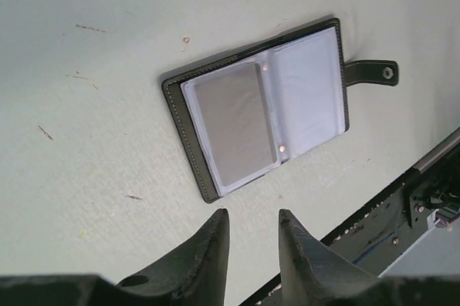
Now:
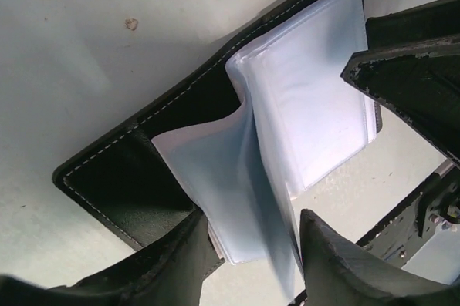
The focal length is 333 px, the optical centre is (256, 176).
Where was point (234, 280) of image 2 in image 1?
[245, 224]
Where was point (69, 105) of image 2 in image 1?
[153, 79]
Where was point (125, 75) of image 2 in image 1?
[181, 65]
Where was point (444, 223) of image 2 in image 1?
[435, 218]
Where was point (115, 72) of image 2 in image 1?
[177, 64]
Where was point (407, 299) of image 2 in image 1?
on the gripper
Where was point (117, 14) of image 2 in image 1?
[180, 34]
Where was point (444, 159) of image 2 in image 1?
[420, 156]
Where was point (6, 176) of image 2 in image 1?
[120, 114]
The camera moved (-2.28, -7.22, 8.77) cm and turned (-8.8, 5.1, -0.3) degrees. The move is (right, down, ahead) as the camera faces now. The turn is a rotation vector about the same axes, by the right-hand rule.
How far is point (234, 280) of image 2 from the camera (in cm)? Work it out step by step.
In image 1: (245, 224)
Lens distortion: small
With the camera's turn undone = (245, 224) rotated by (8.8, -5.1, 0.3) degrees = (215, 173)
Shift in y = 173 - 280 = -107 px
Pixels from centre = 173 - 176 = -3 px
Depth = (focal length * move down - pixels from centre * move ahead) / shift = (333 * (-7.22) - (-3) * 8.77) / (-107) = (-2404.26 - (-26.31)) / (-107) = -2377.95 / (-107) = 22.2 cm
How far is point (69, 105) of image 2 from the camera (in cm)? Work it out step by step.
In image 1: (153, 79)
Lens distortion: small
With the camera's turn undone = (153, 79) rotated by (8.8, -5.1, 0.3) degrees = (113, 15)
Shift in y = 15 - 105 = -90 px
Pixels from centre = 15 - 176 = -161 px
Depth = (focal length * move down - pixels from centre * move ahead) / shift = (333 * (-7.22) - (-161) * 8.77) / (-90) = (-2404.26 - (-1411.97)) / (-90) = -992.29 / (-90) = 11.0 cm
